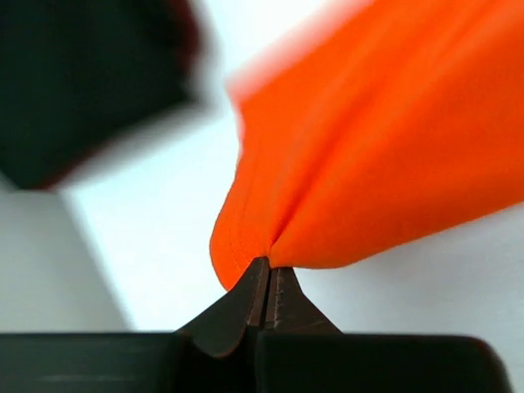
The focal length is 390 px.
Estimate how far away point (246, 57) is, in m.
0.29
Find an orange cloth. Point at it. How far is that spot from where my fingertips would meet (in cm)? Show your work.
Where the fingertips would meet: pixel (272, 268), depth ≈ 14.9 cm
Orange cloth: pixel (456, 101), depth ≈ 22.6 cm
Forward = object depth − fingertip depth = 22.6 − 14.9 = 7.7 cm
Right of the fingertips ≈ 10.4 cm
Down from the fingertips ≈ -8.8 cm
Distance = √(forward² + right² + down²) = √(7.7² + 10.4² + (-8.8)²) = 15.6 cm
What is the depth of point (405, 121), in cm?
22.7
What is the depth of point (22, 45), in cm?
30.6
